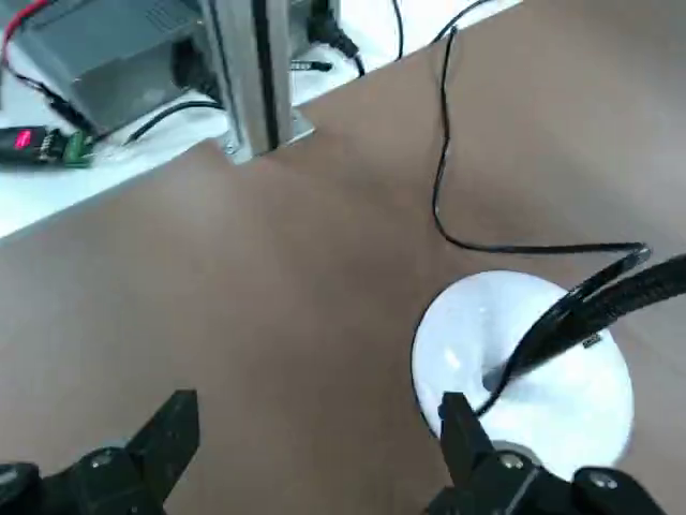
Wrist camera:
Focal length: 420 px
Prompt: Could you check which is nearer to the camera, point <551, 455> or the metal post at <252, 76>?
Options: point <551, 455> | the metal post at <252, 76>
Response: point <551, 455>

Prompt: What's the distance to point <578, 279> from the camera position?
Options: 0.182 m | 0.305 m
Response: 0.305 m

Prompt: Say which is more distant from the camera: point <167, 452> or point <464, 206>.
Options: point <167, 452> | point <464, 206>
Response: point <464, 206>

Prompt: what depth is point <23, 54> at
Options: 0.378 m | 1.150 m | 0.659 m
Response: 0.378 m

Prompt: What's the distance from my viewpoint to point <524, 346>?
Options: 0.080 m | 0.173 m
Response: 0.173 m

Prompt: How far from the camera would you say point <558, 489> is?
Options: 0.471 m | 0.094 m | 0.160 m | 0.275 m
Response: 0.094 m

